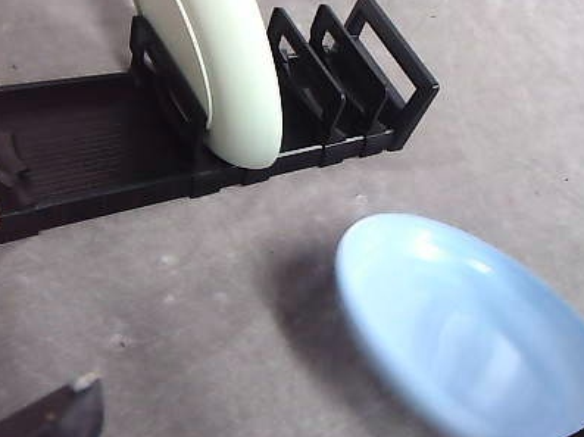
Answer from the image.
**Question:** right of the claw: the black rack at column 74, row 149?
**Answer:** Nope.

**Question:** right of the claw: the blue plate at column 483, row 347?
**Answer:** Yep.

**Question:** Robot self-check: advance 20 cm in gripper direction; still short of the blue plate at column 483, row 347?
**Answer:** Yep.

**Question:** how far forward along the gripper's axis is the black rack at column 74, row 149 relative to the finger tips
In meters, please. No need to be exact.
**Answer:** Approx. 0.36 m.

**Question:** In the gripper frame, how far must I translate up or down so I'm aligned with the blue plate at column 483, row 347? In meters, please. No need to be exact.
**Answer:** Down 0.17 m.

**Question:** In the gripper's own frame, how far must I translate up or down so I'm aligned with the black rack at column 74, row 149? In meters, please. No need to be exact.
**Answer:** Down 0.04 m.

